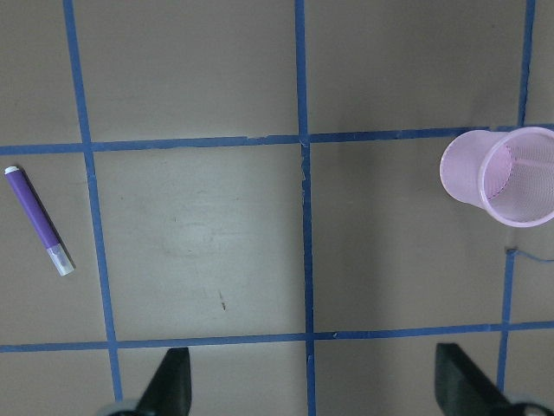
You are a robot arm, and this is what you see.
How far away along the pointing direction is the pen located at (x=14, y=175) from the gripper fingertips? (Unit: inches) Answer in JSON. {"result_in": 11.3}
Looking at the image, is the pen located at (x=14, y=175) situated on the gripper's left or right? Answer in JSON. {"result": "left"}
